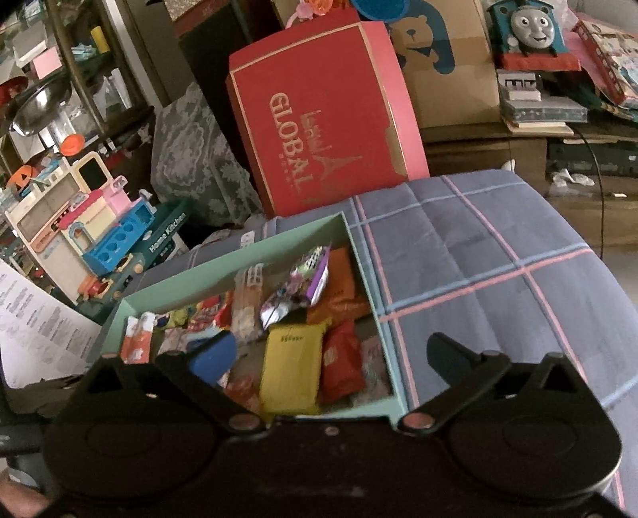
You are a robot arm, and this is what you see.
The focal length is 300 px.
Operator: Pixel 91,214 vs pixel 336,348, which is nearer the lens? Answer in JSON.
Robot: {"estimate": "pixel 336,348"}
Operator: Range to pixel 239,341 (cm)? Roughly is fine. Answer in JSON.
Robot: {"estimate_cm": 30}
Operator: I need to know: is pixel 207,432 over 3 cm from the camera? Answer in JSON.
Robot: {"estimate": true}
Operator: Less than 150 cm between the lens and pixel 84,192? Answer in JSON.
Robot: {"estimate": true}
